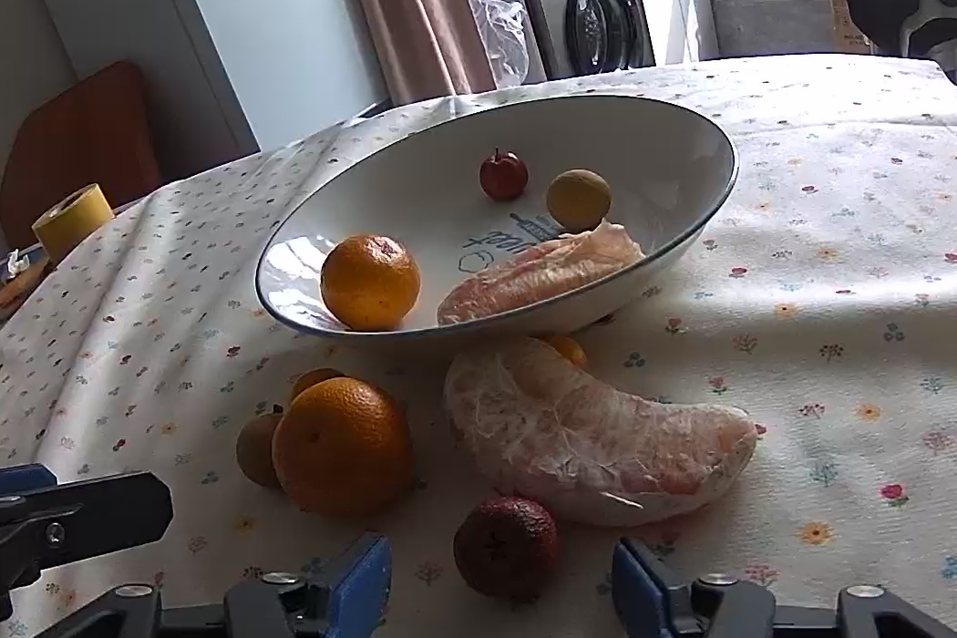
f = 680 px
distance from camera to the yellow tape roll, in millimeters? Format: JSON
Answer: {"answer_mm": 542}
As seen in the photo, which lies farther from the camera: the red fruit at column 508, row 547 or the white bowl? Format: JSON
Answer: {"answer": "white bowl"}
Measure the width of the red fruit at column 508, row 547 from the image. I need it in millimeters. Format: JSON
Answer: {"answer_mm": 26}
